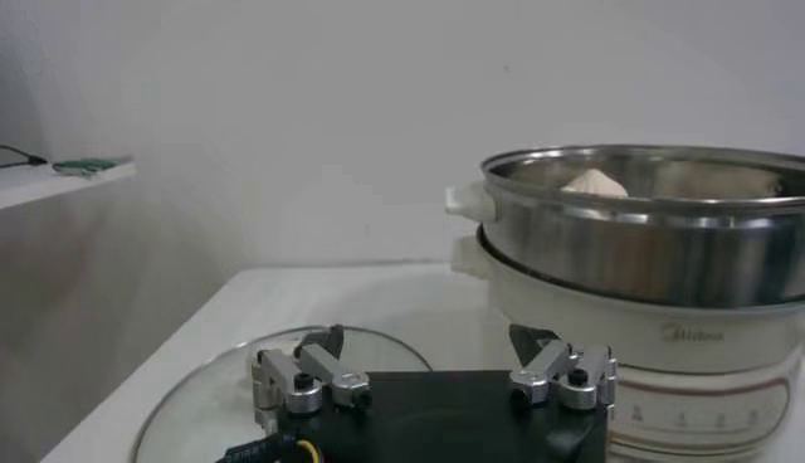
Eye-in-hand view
The estimated width of the handle at [468, 200] is 43 mm.
In this image, the depth of the handle at [468, 200] is roughly 379 mm.
